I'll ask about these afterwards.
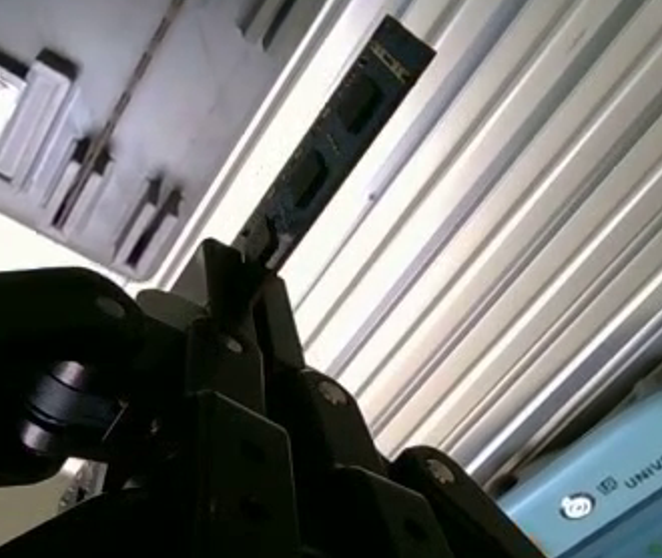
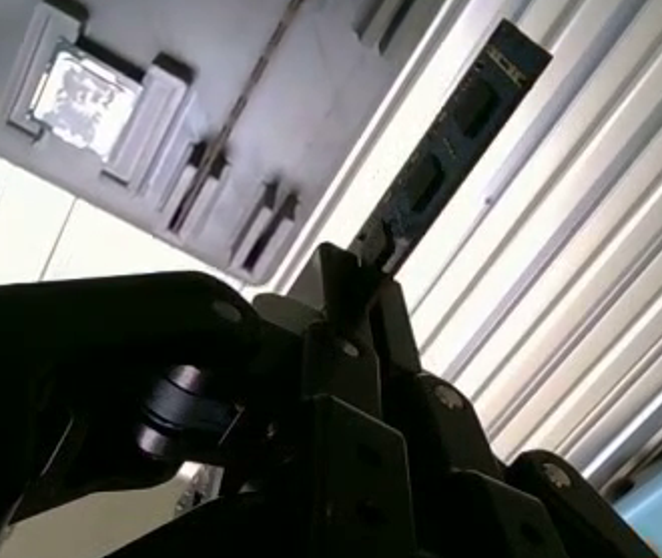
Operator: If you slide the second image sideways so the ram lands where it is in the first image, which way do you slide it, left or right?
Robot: left
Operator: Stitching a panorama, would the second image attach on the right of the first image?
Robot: no
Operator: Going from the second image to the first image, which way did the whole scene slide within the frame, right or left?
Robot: left
